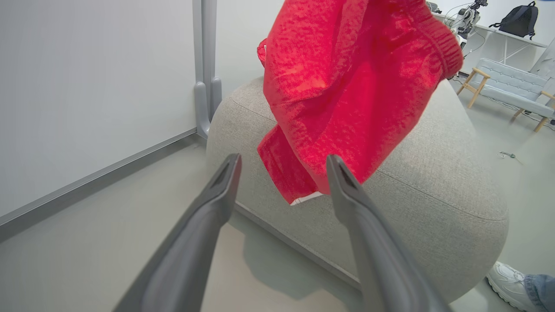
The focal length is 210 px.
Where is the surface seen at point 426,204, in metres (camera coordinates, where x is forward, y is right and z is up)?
(0.297, 0.209, -0.082)

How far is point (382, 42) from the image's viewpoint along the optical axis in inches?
7.40

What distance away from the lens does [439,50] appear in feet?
0.529

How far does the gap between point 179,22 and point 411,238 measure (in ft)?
2.200

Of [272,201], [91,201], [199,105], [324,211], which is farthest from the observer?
[199,105]

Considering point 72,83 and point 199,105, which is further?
point 199,105

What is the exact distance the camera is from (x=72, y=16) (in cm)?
34.6

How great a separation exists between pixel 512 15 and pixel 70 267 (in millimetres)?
3904

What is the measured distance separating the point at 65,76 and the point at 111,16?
0.483 ft

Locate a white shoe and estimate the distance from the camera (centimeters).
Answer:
[505, 279], 51.1 centimeters

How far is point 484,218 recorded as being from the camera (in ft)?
0.931

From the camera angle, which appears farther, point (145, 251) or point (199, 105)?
point (199, 105)

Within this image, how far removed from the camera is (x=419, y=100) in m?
0.170

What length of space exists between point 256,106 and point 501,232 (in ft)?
1.389

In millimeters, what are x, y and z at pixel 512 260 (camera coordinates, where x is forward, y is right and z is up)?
(615, 730, -358)

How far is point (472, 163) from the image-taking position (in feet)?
1.110

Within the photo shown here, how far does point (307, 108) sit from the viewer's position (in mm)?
194

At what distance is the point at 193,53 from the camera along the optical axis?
0.592m
